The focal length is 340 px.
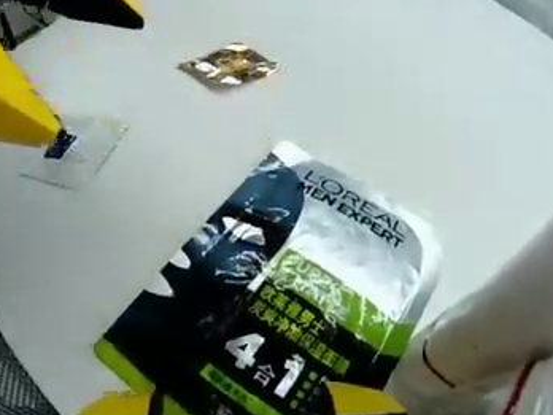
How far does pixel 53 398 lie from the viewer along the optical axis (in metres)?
0.109

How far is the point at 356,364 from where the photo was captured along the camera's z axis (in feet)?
0.429

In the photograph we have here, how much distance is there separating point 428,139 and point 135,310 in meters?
0.221

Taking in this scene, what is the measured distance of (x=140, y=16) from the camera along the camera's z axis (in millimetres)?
122

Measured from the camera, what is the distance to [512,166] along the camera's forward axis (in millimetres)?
226

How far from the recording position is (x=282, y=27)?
315 mm

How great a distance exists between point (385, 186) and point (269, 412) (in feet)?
0.460

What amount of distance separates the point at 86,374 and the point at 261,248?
10.3 centimetres

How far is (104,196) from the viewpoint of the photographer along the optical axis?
6.94 inches

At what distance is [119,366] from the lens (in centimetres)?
12.3

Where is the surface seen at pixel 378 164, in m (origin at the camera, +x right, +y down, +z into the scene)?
(0.065, -0.028, 0.205)

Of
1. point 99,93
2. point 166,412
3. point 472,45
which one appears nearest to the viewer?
point 166,412

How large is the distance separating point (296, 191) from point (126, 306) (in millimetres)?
106

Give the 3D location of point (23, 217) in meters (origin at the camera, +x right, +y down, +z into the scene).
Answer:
(-0.155, 0.002, 0.164)

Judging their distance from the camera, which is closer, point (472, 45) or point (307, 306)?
point (307, 306)

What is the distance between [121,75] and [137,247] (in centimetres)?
17.5

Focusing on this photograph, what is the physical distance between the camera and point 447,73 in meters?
0.297

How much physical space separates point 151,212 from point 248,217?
0.053 meters

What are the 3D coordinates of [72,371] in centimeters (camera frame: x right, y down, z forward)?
(-9.2, 7.3, 11.8)

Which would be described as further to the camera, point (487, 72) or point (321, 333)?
point (487, 72)

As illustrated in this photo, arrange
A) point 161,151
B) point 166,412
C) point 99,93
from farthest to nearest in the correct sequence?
point 99,93 → point 161,151 → point 166,412

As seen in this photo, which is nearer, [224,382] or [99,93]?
[224,382]

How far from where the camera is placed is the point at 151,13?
0.337 meters
